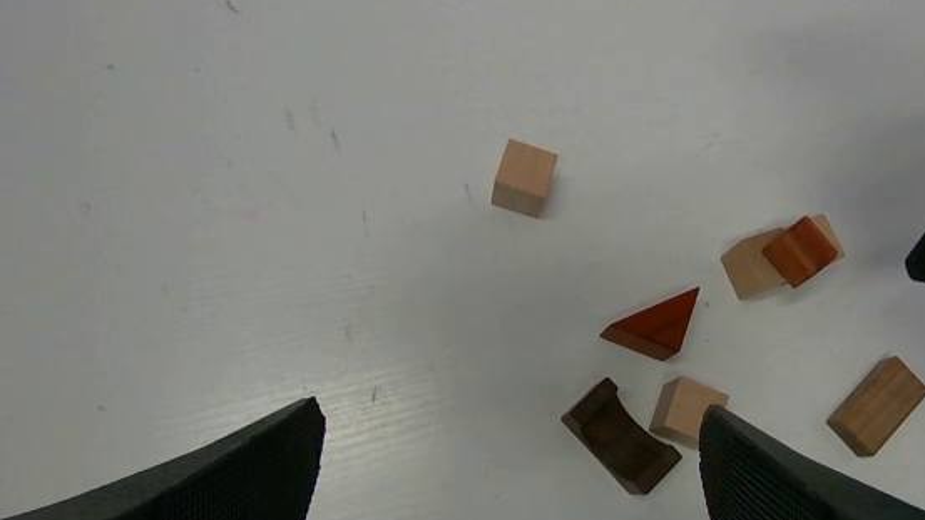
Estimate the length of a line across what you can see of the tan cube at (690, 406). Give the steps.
Real span ≈ 3.4 cm
Endpoints: (676, 440), (700, 383)
Span in pixels = √((700 - 676)² + (440 - 383)²) = 62 px
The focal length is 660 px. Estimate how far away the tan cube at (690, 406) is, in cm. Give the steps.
Depth = focal length · real span / span in pixels = 660 · 3.4 / 62 = 36.2 cm
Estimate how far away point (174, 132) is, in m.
0.384
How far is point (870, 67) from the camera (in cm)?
46.6
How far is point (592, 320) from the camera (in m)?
0.392
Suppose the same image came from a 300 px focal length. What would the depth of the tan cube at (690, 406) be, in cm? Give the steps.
Depth = focal length · real span / span in pixels = 300 · 3.4 / 62 = 16.5 cm
